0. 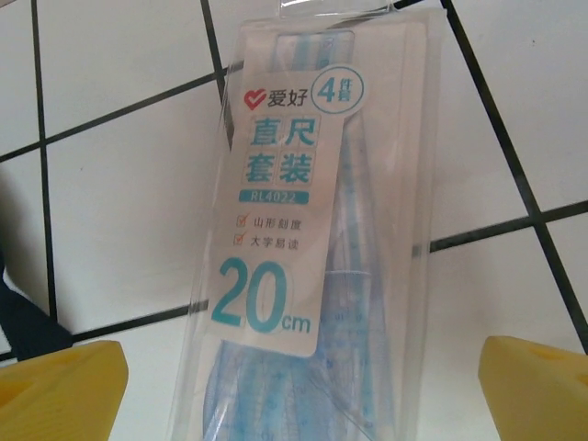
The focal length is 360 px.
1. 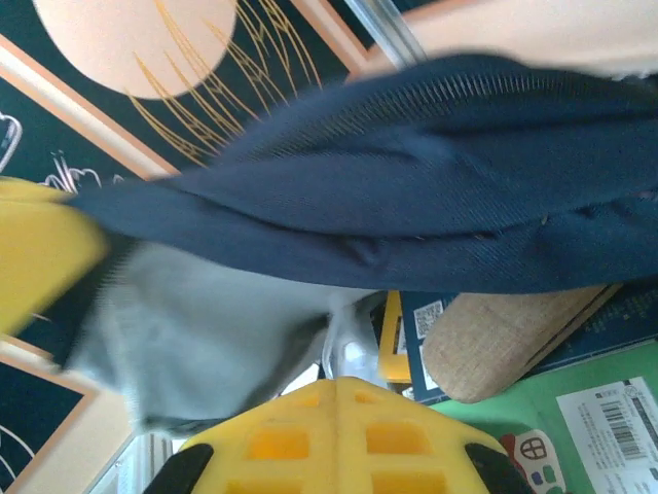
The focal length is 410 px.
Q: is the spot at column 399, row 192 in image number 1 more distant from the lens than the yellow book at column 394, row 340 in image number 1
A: No
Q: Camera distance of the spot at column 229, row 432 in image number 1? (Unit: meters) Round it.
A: Approximately 0.07m
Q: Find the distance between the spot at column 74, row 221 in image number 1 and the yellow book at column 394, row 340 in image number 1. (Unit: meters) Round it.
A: Approximately 0.26m
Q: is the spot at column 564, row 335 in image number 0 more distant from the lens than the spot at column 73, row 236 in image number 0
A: No
